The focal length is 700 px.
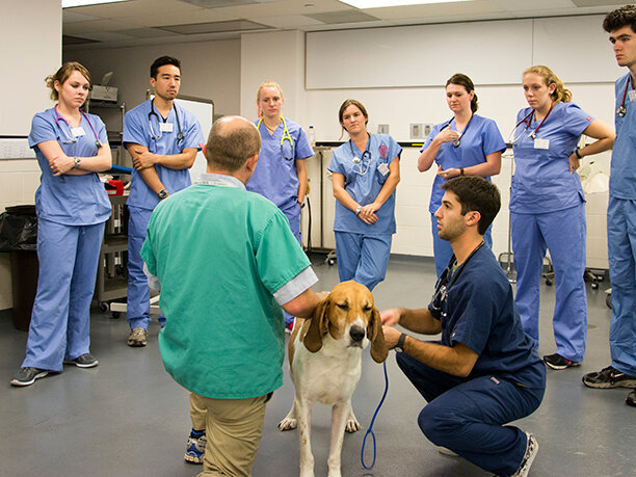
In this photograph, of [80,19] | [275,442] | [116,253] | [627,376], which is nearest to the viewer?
[275,442]

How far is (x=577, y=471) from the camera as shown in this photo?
2498mm

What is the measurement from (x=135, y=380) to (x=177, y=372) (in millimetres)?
1664

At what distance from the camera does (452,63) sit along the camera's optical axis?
23.7 feet

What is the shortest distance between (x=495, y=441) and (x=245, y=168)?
1.16 metres

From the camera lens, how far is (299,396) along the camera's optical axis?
234cm

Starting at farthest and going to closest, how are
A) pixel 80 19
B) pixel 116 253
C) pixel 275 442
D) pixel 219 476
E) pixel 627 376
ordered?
pixel 80 19
pixel 116 253
pixel 627 376
pixel 275 442
pixel 219 476

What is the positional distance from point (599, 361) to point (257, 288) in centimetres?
266

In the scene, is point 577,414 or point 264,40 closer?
point 577,414

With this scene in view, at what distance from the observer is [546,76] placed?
3649 mm

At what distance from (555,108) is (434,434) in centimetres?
216

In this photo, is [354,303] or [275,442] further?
[275,442]

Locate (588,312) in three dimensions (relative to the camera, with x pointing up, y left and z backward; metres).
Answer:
(-0.55, -2.03, -5.21)

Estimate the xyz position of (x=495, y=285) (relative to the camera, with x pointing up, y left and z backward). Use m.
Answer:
(-0.15, -0.57, -2.24)

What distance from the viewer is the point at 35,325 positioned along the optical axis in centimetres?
357

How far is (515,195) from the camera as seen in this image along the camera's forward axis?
3803mm

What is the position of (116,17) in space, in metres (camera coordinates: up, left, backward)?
(2.32, 2.10, -7.44)

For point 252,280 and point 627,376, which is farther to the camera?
point 627,376

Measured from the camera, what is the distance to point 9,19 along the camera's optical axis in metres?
4.57

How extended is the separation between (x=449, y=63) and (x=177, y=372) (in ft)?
19.5

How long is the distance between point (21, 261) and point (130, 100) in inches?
217

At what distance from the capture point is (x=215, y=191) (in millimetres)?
1969

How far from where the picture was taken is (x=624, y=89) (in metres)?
3.26
